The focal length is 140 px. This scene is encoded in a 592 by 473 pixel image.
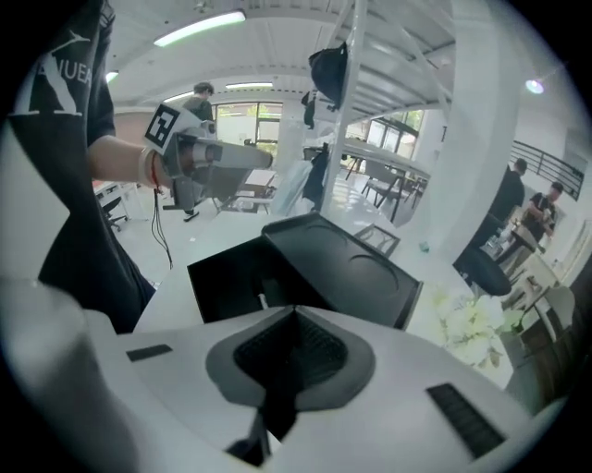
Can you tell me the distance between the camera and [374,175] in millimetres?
1280

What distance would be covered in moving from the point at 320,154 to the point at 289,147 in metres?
4.501

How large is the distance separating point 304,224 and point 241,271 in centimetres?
14.5

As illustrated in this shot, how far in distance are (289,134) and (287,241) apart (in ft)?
16.129

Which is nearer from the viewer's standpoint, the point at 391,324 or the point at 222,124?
the point at 391,324

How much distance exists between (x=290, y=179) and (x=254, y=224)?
396 mm

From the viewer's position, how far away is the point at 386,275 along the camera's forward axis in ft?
0.614

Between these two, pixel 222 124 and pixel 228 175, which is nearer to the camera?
pixel 228 175

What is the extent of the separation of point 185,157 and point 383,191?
1.572m

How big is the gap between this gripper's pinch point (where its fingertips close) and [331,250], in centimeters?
13.4

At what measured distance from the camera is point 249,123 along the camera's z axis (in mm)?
3629

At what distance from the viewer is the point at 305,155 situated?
7.035 feet

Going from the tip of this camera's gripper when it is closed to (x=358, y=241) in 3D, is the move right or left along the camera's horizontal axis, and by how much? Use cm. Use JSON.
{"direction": "right", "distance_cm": 11.9}

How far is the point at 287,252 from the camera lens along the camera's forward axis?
8.08 inches

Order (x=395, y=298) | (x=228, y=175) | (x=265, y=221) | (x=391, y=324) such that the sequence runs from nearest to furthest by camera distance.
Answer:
1. (x=391, y=324)
2. (x=395, y=298)
3. (x=228, y=175)
4. (x=265, y=221)

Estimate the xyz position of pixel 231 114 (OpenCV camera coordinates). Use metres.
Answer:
(-2.172, -4.032, 3.390)

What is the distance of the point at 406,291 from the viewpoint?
0.164 meters

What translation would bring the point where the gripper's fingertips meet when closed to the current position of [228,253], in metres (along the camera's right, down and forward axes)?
(-0.102, -0.027, 0.097)

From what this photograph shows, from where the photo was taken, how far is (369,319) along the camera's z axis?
0.133 metres

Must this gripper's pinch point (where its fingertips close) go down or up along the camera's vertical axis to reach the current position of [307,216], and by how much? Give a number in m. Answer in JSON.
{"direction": "up", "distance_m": 0.095}

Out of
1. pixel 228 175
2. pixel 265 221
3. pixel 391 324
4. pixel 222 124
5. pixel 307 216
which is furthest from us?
pixel 222 124

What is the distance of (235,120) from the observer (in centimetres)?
353.3

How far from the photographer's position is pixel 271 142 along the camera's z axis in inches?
161.00

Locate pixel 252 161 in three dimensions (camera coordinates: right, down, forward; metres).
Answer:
(-0.061, -0.104, 0.170)

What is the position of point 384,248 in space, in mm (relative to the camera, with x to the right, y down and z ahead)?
(241, 31, 352)

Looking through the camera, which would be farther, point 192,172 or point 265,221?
point 265,221

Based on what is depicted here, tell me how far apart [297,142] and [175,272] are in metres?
4.899
